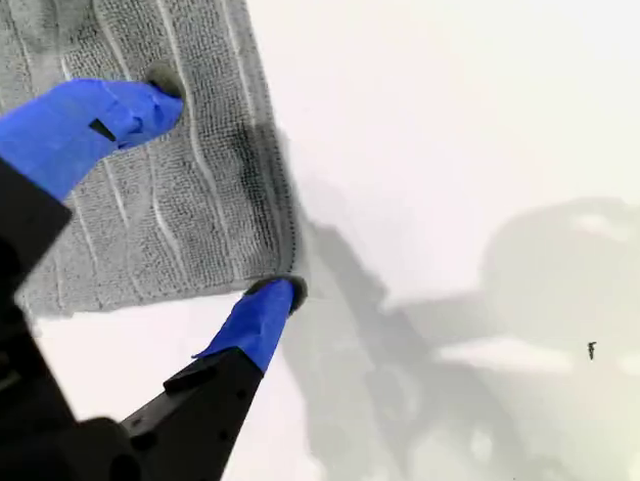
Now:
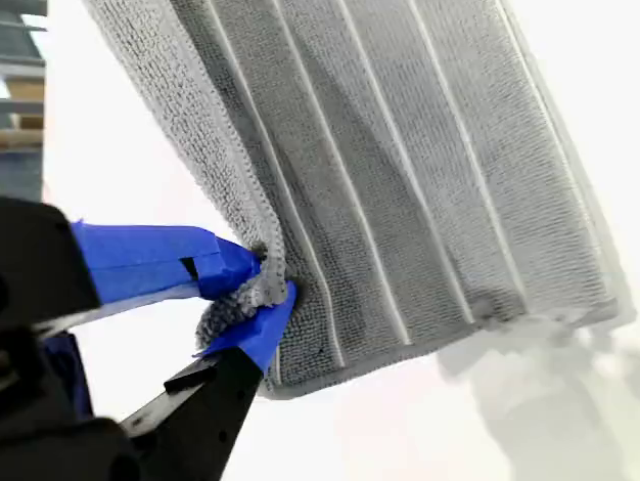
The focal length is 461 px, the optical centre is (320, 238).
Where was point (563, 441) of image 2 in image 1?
[327, 356]
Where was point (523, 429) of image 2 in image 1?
[294, 355]
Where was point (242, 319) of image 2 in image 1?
moved
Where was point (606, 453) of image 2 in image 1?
[361, 358]
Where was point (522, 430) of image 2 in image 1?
[293, 356]
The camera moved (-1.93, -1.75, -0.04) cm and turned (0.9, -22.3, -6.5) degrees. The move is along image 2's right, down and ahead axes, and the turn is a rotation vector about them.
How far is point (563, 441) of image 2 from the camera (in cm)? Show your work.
Match in image 1: (327, 356)
Lens distortion: small
Corrected for the turn = (327, 356) rotated by (-0.9, 22.3, 6.5) degrees = (502, 385)
Parallax in x = 502 - 563 = -61 px
Pixels from centre = 502 - 320 = 182 px
Depth = (focal length * move right - pixels from centre * move ahead) / parallax = (461 * (-1.93) - 182 * (-0.04)) / (-61) = (-889.73 - (-7.28)) / (-61) = -882.45 / (-61) = 14.5 cm
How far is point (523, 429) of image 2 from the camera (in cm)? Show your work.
Match in image 1: (294, 355)
Lens distortion: small
Corrected for the turn = (294, 355) rotated by (-0.9, 22.3, 6.5) degrees = (464, 376)
Parallax in x = 464 - 523 = -59 px
Pixels from centre = 464 - 320 = 144 px
Depth = (focal length * move right - pixels from centre * move ahead) / parallax = (461 * (-1.93) - 144 * (-0.04)) / (-59) = (-889.73 - (-5.76)) / (-59) = -883.97 / (-59) = 15.0 cm
